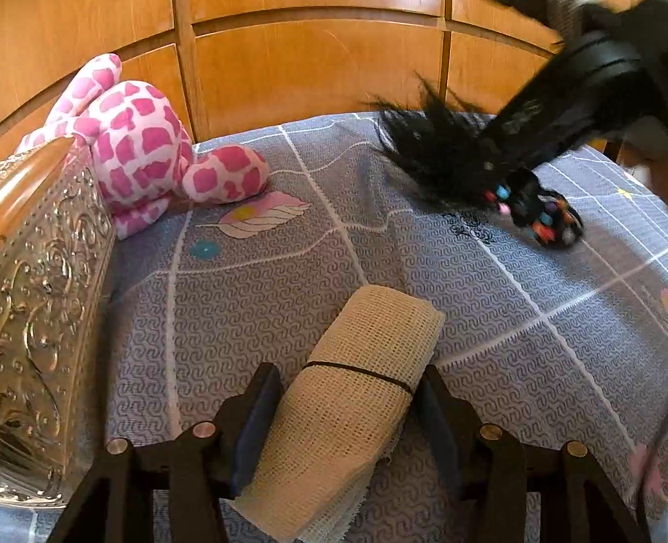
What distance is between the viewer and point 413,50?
0.377 meters

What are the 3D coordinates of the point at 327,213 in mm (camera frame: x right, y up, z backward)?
(-5, 39, -208)

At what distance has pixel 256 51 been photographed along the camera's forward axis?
0.321 meters

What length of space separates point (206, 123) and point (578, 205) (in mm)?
464

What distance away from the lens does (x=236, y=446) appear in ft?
0.223

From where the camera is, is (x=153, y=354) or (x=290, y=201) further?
(x=290, y=201)

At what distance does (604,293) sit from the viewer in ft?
0.486

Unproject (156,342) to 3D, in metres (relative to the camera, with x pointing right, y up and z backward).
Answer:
(-0.089, -0.034, -0.132)

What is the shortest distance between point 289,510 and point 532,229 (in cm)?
23.1

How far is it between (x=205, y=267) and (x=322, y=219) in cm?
8.2

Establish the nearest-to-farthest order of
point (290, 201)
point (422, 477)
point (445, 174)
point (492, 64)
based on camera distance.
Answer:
point (422, 477) < point (445, 174) < point (290, 201) < point (492, 64)

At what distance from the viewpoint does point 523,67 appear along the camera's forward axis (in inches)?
16.86

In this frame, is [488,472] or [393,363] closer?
[488,472]

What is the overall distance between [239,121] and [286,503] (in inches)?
17.02

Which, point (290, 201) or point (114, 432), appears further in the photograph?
point (290, 201)

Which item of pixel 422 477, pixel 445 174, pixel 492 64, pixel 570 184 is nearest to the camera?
pixel 422 477

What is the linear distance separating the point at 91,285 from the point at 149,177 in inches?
3.14

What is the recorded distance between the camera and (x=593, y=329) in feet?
0.421

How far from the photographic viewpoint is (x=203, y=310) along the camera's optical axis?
0.147 metres

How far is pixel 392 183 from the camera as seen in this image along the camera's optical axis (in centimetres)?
23.8

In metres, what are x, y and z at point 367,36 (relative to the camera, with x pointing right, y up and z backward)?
(0.044, 0.341, -0.347)

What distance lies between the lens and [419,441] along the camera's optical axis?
9.7 cm

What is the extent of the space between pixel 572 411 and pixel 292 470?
121 mm
